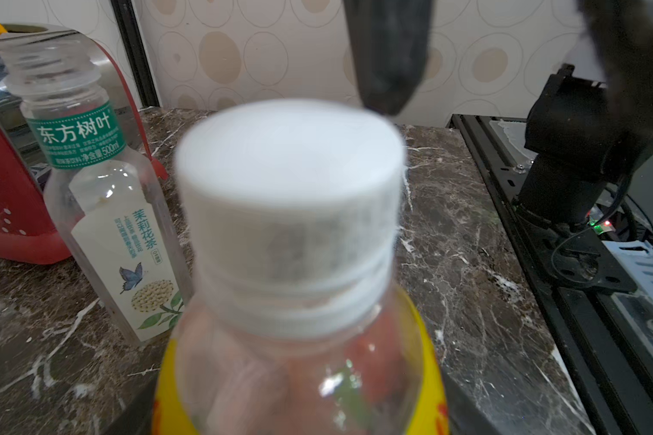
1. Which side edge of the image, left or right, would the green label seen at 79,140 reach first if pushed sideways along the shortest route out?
Left
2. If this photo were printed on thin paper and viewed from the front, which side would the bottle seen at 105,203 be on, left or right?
Left
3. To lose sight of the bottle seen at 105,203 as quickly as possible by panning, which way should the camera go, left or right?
Right
